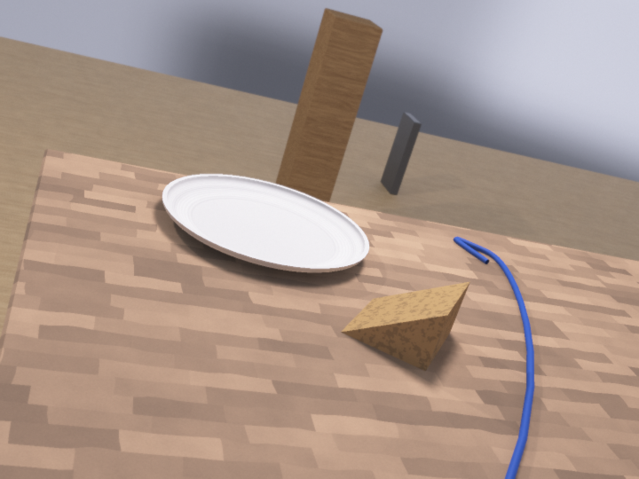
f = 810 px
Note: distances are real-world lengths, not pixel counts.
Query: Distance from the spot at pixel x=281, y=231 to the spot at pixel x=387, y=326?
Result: 5.8 inches
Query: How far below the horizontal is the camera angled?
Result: 22°
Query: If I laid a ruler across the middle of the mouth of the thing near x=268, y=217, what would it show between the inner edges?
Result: 5.7 inches
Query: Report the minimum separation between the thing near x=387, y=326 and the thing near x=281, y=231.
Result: 1.1 inches
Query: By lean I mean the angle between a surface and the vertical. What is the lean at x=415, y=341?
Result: 0°
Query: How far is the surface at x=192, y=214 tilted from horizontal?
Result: 8°
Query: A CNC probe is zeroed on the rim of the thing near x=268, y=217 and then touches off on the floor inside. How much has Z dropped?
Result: 0.4 inches
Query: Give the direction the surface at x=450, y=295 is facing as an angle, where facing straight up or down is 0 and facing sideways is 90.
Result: 35°
